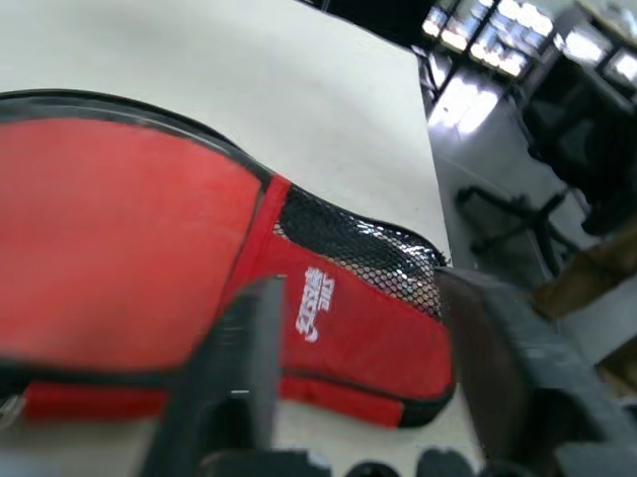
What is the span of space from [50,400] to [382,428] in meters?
0.13

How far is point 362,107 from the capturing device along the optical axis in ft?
1.16

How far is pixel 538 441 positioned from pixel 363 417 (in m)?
0.10

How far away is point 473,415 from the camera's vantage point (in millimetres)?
89

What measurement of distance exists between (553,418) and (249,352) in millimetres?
59

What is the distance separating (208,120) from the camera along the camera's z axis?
0.25 metres

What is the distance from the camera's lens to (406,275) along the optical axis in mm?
224

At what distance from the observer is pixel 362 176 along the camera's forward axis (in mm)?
291

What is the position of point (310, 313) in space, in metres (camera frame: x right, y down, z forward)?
(-0.004, 0.034, 0.183)

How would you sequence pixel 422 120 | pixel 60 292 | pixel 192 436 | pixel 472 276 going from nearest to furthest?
pixel 192 436 < pixel 472 276 < pixel 60 292 < pixel 422 120

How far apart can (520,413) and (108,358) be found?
0.14 meters

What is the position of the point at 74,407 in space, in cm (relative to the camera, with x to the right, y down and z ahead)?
(-8.5, 5.9, 13.8)

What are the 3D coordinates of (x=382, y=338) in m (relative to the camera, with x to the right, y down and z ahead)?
(0.031, 0.048, 0.191)

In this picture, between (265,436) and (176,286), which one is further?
(176,286)

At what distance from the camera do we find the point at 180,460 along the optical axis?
0.06 m

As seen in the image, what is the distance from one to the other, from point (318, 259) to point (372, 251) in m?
0.04

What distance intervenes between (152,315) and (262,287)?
85 mm

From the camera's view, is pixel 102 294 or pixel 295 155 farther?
pixel 295 155

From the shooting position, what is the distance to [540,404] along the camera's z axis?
7.4 centimetres

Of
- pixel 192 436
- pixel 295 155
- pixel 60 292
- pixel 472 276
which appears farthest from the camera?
pixel 295 155

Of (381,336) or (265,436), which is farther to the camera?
(381,336)

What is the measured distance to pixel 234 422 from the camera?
2.97 inches

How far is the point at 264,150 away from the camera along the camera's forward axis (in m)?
0.25
